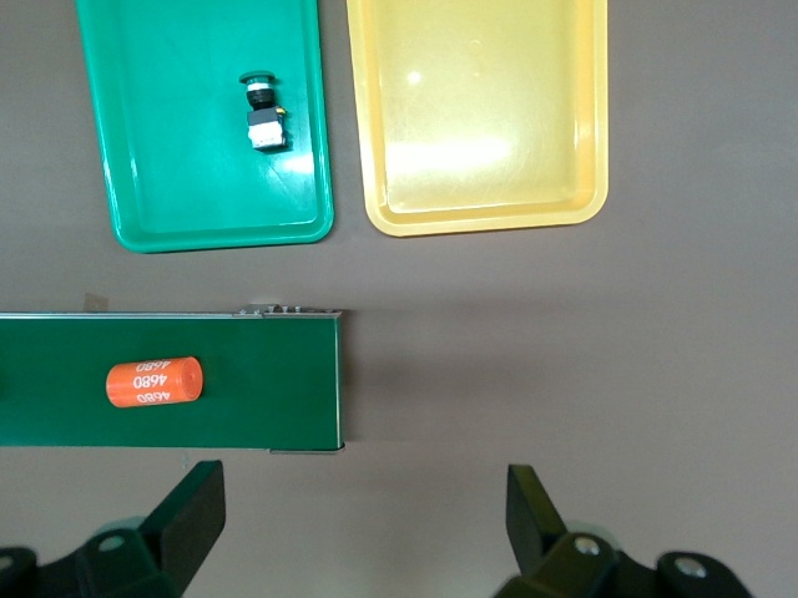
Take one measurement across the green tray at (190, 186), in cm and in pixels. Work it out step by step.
Physical size: about 25.4 cm
Edge pixels: (97, 128), (325, 111)
Apparent size = sqrt((325 - 97)^2 + (128 - 111)^2) = 229 px
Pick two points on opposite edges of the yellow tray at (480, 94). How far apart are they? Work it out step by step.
Physical size: about 26.6 cm
Edge pixels: (358, 118), (606, 118)
Apparent size = 606 - 358 = 248 px
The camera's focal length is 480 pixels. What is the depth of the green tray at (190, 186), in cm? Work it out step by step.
Depth = focal length * physical size / apparent size = 480 * 25.4 / 229 = 53.2 cm
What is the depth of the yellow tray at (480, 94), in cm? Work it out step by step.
Depth = focal length * physical size / apparent size = 480 * 26.6 / 248 = 51.5 cm
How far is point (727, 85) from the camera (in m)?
0.523
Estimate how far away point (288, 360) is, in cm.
52.0
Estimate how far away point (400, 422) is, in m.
0.597
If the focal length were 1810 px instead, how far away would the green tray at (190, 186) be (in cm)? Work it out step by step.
Depth = focal length * physical size / apparent size = 1810 * 25.4 / 229 = 200.8 cm
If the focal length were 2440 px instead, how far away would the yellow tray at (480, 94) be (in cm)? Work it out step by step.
Depth = focal length * physical size / apparent size = 2440 * 26.6 / 248 = 261.7 cm
